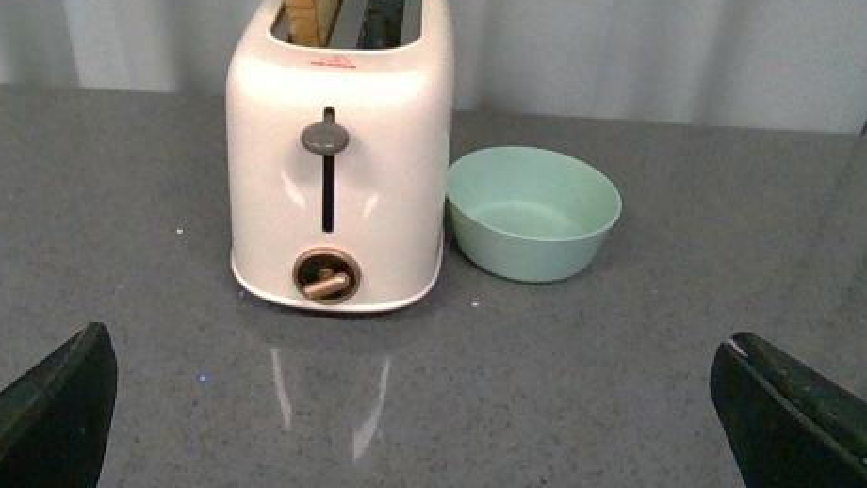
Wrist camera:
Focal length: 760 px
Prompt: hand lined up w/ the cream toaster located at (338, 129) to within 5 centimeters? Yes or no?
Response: no

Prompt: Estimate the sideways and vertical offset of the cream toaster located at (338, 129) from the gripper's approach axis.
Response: left by 0.009 meters, then down by 0.088 meters

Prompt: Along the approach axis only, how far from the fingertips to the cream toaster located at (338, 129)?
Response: 0.263 meters

